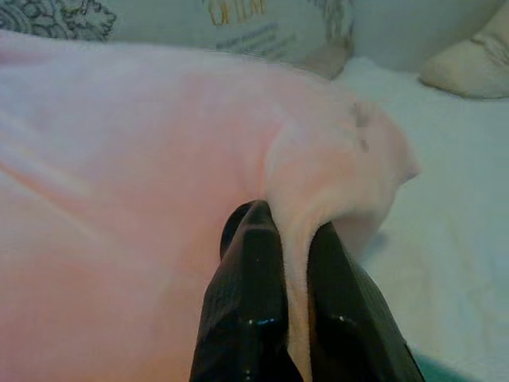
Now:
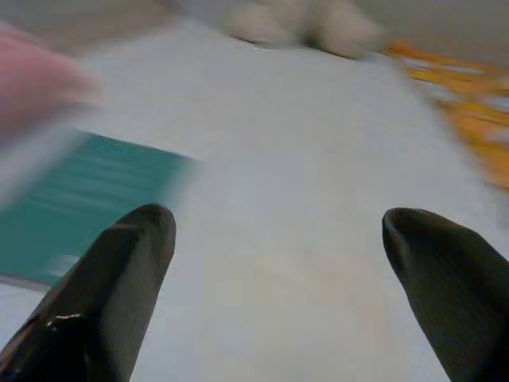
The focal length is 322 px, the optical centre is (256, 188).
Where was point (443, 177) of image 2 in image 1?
out of view
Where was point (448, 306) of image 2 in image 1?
on the gripper
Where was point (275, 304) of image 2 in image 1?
out of view
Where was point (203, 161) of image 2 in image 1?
out of view
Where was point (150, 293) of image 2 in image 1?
on the gripper
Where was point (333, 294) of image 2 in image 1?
out of view
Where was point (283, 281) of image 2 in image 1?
out of view
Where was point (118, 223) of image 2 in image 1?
on the gripper
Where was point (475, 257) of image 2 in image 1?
on the gripper
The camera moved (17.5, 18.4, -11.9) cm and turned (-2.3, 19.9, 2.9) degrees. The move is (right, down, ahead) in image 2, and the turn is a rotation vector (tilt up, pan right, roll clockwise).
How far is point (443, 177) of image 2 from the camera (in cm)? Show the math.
In image 1: out of view, so can't triangulate
Depth: about 46.6 cm
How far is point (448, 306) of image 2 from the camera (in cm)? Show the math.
In image 1: it moves with the camera, so can't triangulate
Depth: about 7.2 cm
